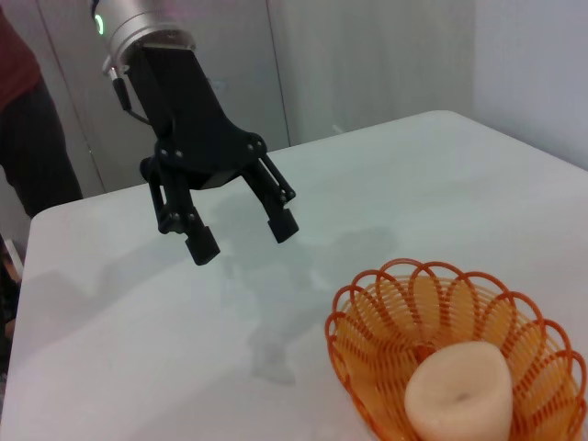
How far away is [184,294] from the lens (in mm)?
525

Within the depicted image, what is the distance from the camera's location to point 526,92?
2.435ft

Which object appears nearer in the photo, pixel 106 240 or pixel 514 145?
pixel 106 240

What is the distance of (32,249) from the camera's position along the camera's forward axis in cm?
63.1

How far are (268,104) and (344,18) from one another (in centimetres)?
77.6

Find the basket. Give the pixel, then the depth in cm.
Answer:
[386,322], 42.5 cm

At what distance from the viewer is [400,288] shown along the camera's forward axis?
17.04 inches

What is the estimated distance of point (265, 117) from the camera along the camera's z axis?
6.674 ft

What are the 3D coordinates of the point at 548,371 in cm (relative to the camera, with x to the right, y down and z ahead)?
(15.3, 9.2, 34.6)

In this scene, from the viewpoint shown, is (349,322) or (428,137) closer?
(349,322)

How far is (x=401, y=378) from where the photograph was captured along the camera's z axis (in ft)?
1.244

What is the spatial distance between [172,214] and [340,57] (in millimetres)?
1106

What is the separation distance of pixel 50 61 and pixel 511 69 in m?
1.490

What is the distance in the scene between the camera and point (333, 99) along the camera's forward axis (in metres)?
1.498

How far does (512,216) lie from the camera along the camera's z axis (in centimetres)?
58.1

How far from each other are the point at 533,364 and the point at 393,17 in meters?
0.836

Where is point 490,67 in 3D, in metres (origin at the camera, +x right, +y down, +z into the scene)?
(0.272, -0.222, 0.805)

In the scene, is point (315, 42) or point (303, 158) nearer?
point (303, 158)
